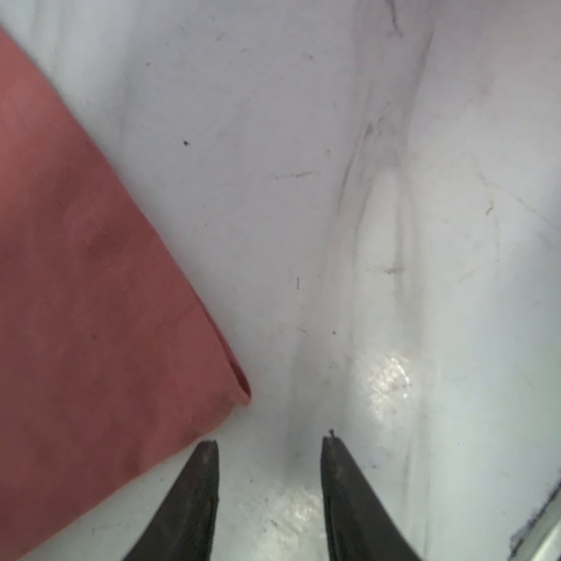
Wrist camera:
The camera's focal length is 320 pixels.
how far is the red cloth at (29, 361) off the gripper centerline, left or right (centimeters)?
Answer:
9.3 left
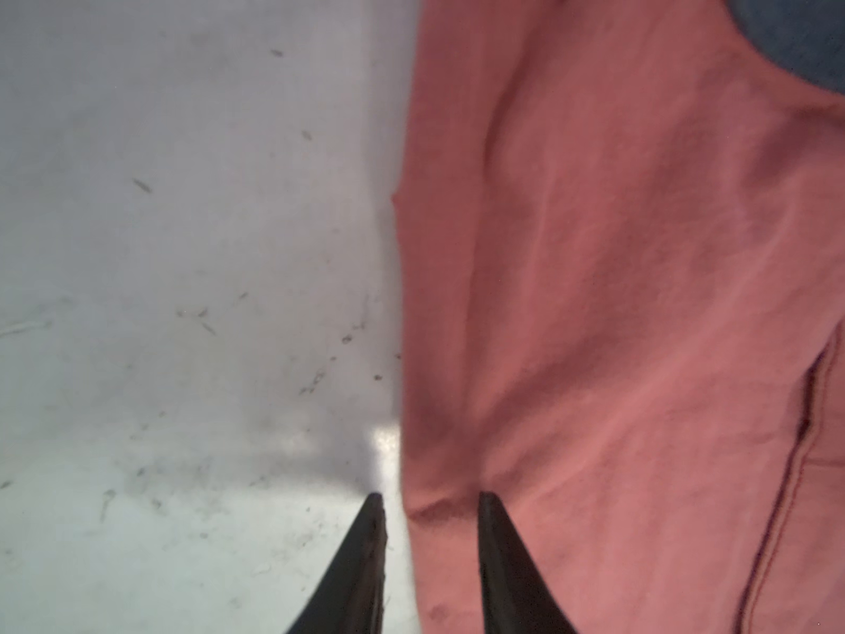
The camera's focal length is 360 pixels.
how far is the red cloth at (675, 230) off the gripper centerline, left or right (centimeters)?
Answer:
5.9 right
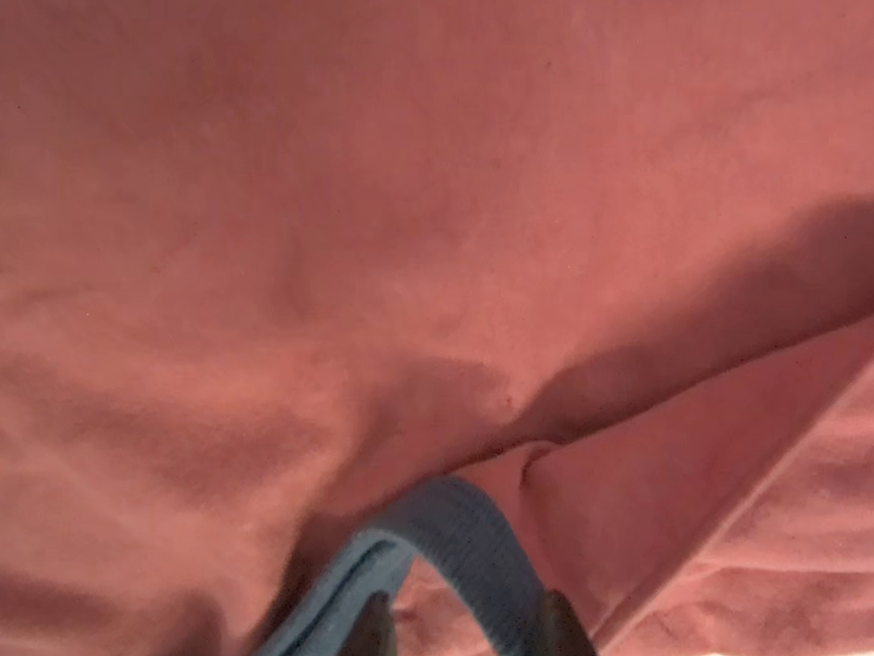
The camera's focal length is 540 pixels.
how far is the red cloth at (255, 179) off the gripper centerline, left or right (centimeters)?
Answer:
4.2 left
